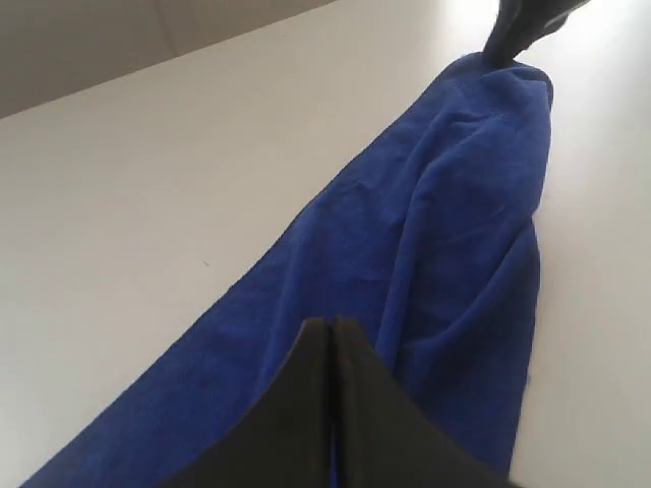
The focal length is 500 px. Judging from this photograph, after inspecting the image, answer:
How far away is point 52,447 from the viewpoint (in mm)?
307

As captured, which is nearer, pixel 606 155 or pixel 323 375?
pixel 323 375

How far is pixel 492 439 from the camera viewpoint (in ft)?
0.942

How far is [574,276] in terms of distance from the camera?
0.360m

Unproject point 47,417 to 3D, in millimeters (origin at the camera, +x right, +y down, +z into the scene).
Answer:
(-176, 125, 322)

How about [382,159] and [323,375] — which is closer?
[323,375]

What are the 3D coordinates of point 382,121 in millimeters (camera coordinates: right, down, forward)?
(61, -103, 515)

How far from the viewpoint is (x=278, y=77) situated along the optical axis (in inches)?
23.63

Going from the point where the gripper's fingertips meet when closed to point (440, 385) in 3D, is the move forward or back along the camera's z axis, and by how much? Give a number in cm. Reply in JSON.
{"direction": "forward", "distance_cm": 19.1}

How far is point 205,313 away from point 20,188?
0.868 ft

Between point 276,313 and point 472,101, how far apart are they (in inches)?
12.00

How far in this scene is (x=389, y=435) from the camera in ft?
0.231

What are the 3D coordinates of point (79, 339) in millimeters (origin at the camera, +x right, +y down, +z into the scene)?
(-175, 84, 362)

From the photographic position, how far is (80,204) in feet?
1.536

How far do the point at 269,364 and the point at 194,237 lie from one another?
144 mm

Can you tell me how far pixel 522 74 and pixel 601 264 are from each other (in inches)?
9.96

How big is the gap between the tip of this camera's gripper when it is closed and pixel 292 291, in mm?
252

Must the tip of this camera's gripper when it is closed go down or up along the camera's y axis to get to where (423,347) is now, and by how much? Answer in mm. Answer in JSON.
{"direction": "down", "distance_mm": 50}

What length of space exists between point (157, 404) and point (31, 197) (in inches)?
10.80

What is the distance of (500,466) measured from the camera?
27.7 cm

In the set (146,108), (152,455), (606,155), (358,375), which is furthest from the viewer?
(146,108)

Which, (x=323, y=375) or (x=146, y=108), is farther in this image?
(x=146, y=108)

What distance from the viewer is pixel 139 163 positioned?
506 mm

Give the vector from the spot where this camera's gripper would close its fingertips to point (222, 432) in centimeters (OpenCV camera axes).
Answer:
(-6.3, 9.6, 18.5)

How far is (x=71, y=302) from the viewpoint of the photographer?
15.22 inches

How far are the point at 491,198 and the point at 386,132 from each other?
0.135 metres

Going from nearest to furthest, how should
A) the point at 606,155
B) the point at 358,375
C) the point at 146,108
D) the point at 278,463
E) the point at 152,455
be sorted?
the point at 278,463, the point at 358,375, the point at 152,455, the point at 606,155, the point at 146,108
